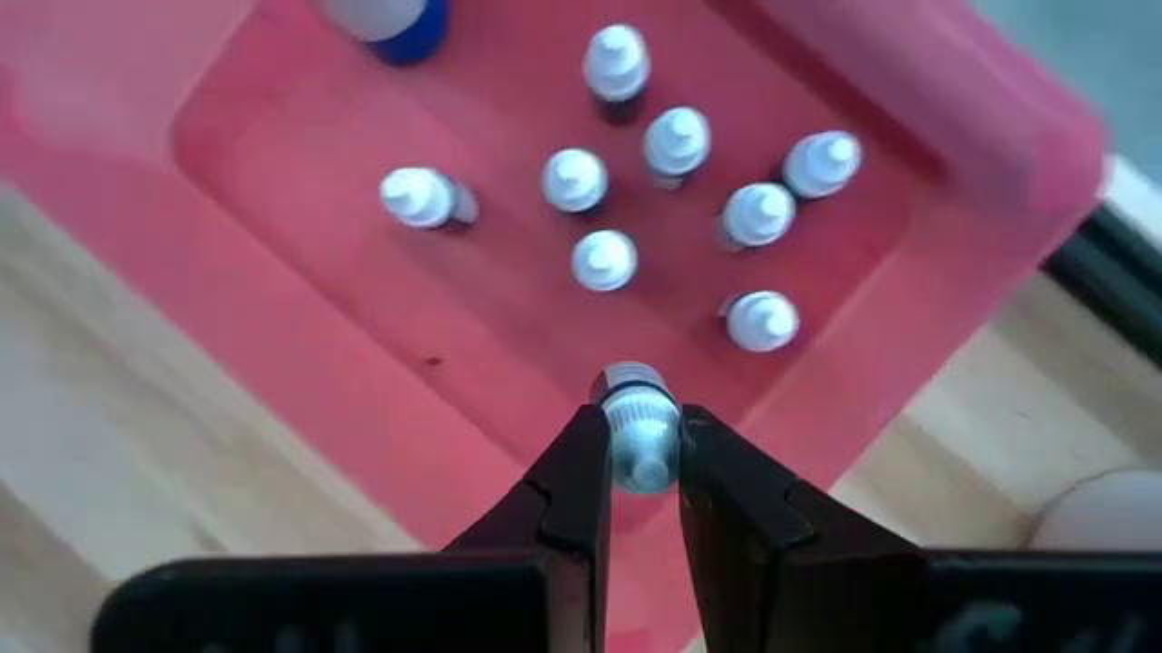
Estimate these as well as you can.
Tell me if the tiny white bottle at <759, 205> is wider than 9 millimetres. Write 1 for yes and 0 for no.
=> 1
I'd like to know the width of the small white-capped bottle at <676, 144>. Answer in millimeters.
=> 21 millimetres
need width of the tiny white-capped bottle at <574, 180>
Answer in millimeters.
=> 19 millimetres
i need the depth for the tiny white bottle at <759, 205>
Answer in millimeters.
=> 157 millimetres
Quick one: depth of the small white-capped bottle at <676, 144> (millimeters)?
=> 160 millimetres
